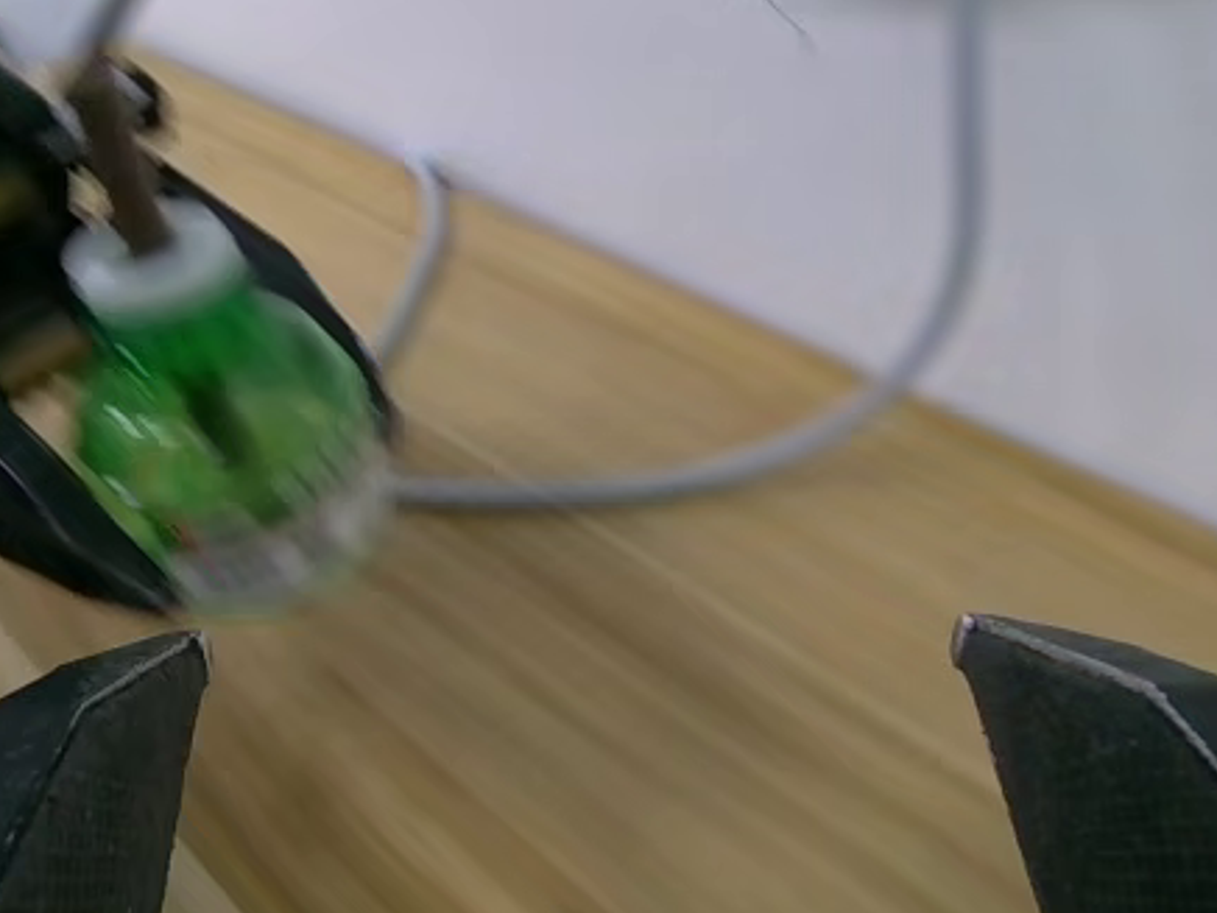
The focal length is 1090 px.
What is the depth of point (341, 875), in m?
0.285
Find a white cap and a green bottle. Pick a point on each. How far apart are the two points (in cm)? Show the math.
White cap: at (199, 266), depth ≈ 16.3 cm
Green bottle: at (230, 448), depth ≈ 17.1 cm
Offset in the image plane ≈ 2.7 cm
Depth offset = 17.1 − 16.3 = 0.8 cm
Total distance = √(offset in the image plane² + depth offset²) = √(2.7² + 0.8²) = 2.8 cm
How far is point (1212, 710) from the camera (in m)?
0.073
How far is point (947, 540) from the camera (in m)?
0.319
